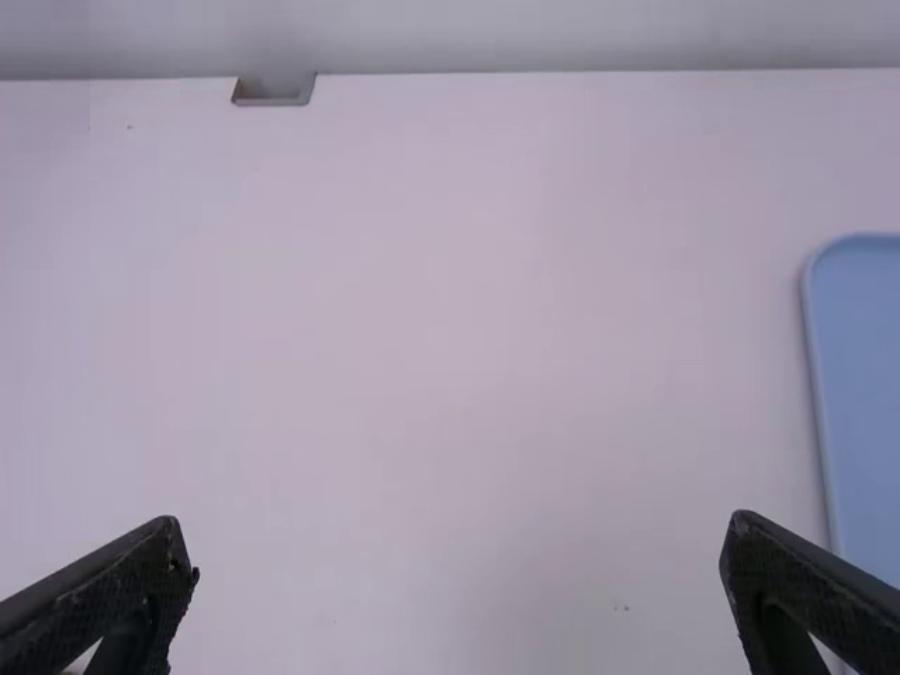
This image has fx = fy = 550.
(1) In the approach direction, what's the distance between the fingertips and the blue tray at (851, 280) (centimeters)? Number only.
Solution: 22.0
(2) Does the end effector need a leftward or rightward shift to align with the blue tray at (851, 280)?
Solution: right
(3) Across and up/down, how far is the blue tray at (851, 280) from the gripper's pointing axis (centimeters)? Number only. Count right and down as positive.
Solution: 22.1, 2.8
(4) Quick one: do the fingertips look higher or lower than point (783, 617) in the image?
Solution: higher
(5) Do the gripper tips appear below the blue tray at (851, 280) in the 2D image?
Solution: yes
